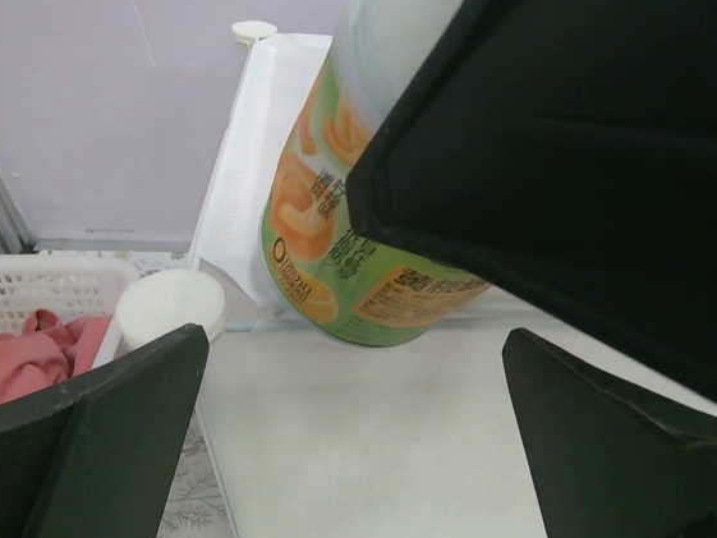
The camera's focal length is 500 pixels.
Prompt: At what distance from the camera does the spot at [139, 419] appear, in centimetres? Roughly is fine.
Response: About 11 cm.

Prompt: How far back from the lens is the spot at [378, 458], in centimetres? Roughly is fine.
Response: About 25 cm.

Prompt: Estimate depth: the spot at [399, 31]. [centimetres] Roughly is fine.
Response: About 9 cm.

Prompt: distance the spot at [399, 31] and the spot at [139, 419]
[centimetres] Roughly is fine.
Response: About 10 cm.

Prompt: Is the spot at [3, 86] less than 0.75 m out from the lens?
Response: Yes.

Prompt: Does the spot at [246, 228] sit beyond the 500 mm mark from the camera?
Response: No.

